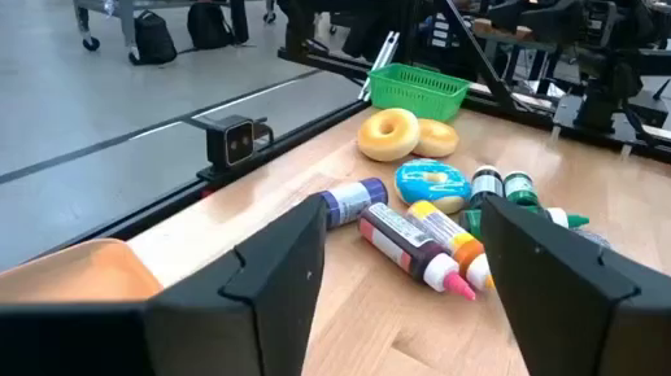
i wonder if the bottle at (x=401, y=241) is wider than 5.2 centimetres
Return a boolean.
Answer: false
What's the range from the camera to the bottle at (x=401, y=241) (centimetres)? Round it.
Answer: 35 centimetres
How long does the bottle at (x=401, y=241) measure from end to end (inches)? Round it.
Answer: 5 inches
